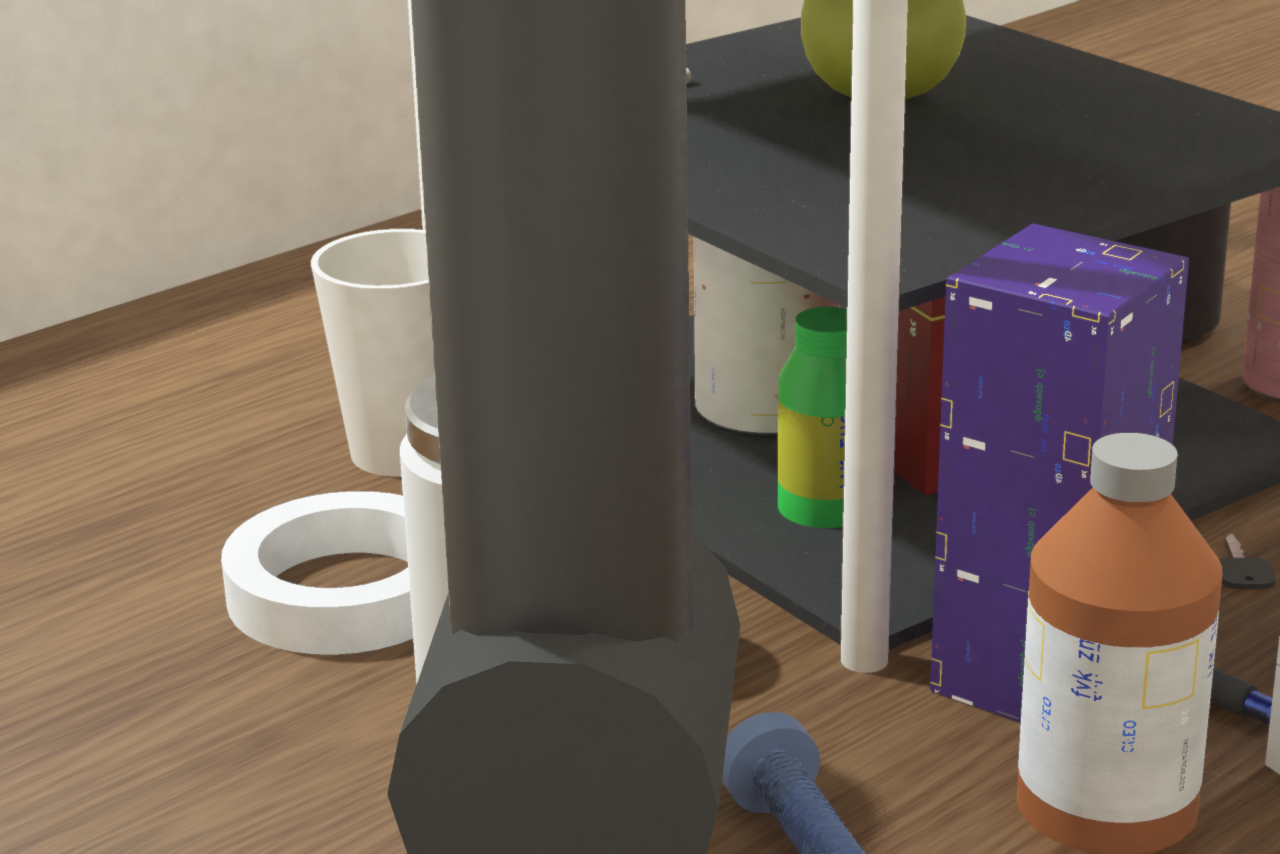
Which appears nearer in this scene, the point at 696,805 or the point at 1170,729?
the point at 696,805

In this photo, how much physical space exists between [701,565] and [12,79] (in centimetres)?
68.9

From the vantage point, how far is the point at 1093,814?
0.878m

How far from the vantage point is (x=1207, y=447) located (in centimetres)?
117.3

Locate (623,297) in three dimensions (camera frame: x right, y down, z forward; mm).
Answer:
(-5, -36, 647)

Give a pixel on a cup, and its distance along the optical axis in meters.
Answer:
(376, 336), 1.136 meters

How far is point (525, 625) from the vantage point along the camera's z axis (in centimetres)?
68.8

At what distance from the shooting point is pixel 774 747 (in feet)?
2.953

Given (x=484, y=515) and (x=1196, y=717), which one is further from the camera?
(x=1196, y=717)

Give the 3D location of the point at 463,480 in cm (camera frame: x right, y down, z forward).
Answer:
(-5.1, 1.5, 68.1)

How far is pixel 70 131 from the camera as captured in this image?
133.0 centimetres

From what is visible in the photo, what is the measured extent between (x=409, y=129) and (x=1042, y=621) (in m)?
0.745

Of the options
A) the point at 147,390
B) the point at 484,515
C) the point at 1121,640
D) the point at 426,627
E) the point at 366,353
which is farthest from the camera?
the point at 147,390

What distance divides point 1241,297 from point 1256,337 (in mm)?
140

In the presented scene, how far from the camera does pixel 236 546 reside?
1.066 meters

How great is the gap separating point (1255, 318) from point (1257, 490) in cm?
12.2

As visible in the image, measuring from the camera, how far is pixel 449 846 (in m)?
0.706

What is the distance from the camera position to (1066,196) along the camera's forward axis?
3.427 feet
